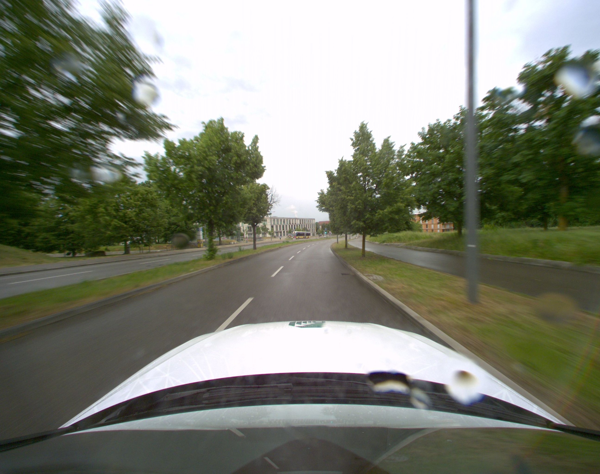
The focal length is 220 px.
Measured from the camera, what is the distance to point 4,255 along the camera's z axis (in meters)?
14.8

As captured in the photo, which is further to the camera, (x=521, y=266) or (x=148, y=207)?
(x=148, y=207)

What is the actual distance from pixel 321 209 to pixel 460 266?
15818 mm

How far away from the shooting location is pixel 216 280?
8128mm

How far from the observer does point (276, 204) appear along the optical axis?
24.4 metres

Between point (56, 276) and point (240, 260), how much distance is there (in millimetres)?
8326

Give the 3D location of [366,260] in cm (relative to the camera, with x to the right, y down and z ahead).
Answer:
(341, 132, 1237)

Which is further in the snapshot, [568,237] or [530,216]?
[530,216]

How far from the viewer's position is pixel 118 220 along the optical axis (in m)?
22.5

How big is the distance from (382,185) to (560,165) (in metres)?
7.37

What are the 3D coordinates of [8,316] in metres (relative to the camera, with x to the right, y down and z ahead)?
(-5.33, 1.43, 4.06)

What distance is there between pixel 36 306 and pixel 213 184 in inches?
365

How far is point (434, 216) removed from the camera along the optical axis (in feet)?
55.1

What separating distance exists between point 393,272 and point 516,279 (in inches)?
130

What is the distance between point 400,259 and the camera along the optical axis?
455 inches

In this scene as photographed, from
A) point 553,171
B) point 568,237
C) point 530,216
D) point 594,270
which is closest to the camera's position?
point 594,270

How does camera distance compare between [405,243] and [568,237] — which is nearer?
[568,237]

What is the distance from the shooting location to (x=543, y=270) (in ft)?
22.8

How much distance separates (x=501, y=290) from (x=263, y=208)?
19.8 meters

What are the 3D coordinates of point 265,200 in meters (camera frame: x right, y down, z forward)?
(-4.08, -3.68, 23.76)

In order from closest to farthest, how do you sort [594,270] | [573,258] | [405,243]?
[594,270], [573,258], [405,243]

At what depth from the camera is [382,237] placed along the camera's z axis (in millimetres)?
29763

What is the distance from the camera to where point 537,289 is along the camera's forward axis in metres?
5.02
